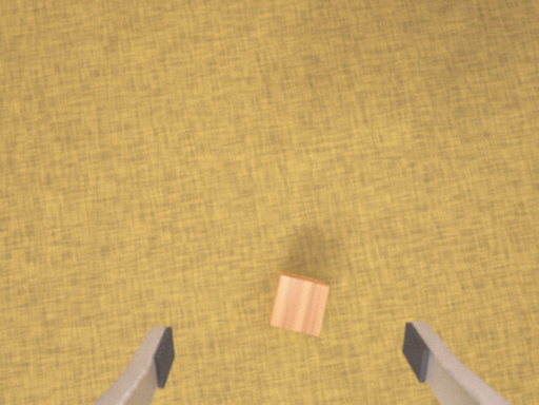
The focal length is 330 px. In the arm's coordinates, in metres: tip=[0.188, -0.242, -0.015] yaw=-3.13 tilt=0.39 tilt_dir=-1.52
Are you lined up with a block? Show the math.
Block: pixel (299, 303)
Where the gripper would land: (282, 304)
Error right in the image ≈ 0.010 m
Error up in the image ≈ 0.001 m
Image right, in the arm's axes = (cos(yaw), sin(yaw)) = (cos(-3.13), sin(-3.13)) = (-1.000, -0.012)
Image up, in the arm's axes = (-sin(yaw), cos(yaw)) = (0.012, -1.000)
Move = error right × image right + error up × image up = 0.010 × (-1.000, -0.012) + 0.001 × (0.012, -1.000) = (-0.010, -0.001) m
Target = tip + move = (0.188, -0.242) + (-0.010, -0.001) = (0.178, -0.243) m
Length of the move = √((-0.010)² + (-0.001)²) = 0.010 m
Lined up (within 0.02 m)? 0.010 < 0.02, so yes
